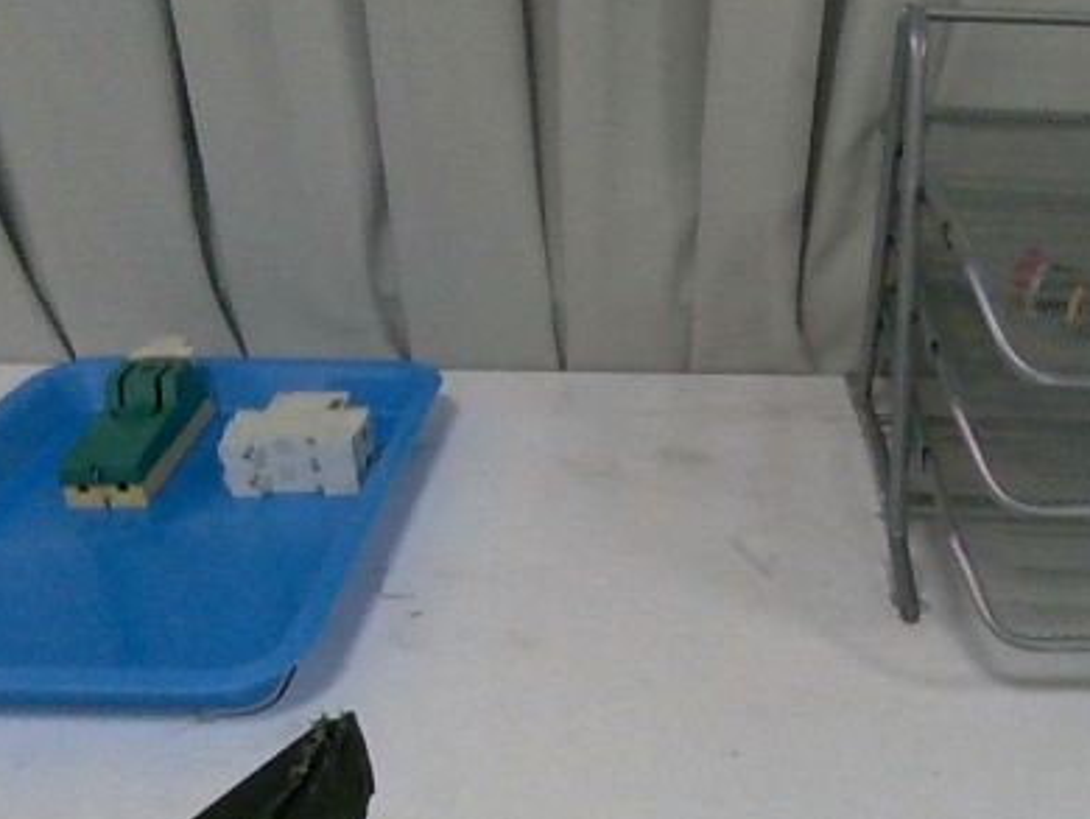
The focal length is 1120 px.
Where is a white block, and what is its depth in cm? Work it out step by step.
Location: (297, 445)
Edge pixels: (219, 447), (375, 442)
Span in the image = sqrt((375 - 219)**2 + (447 - 442)**2) = 156 px
True span ~ 8.2 cm
Depth = focal length * true span / span in the image = 1120 * 8.2 / 156 = 58.9 cm
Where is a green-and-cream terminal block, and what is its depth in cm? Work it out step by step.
Location: (138, 431)
Edge pixels: (100, 411), (178, 466)
Span in the image = sqrt((178 - 100)**2 + (466 - 411)**2) = 95 px
True span ~ 5.7 cm
Depth = focal length * true span / span in the image = 1120 * 5.7 / 95 = 67.2 cm
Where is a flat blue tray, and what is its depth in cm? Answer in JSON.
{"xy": [1, 577], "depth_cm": 55.7}
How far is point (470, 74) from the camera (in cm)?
63.4
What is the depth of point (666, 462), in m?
0.668
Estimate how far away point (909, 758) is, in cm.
45.7
